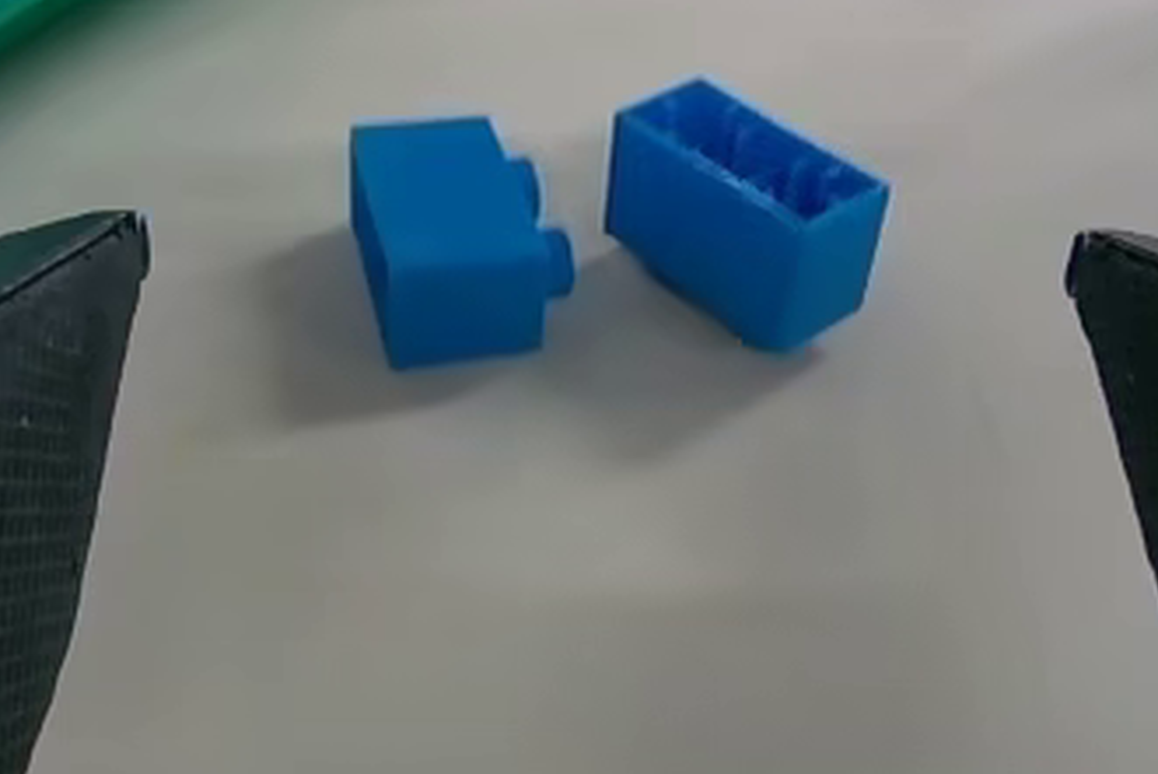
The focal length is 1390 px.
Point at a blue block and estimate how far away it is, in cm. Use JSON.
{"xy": [753, 222], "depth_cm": 16.5}
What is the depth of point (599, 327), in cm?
17.8
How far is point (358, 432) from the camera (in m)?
0.161
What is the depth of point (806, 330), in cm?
17.3
